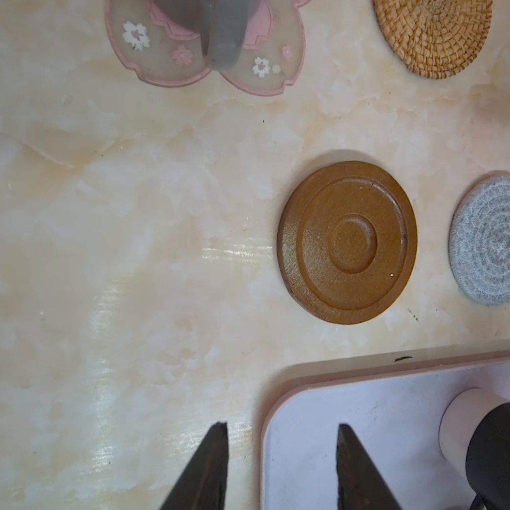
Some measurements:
How should I move — left/right, up/down — so the gripper aims at the tan woven coaster at (431,4)?

Translate 115 millimetres to the right and 135 millimetres up.

how much left or right till im lined up with the grey crocheted coaster at (499,232)

Looks like 190 millimetres to the right.

how much distance between gripper fingers and the brown disc coaster at (347,226)

I'd put it at 166 millimetres.

Along the approach direction, how far is the grey crocheted coaster at (499,232) past the fingertips?

About 194 millimetres, forward only.

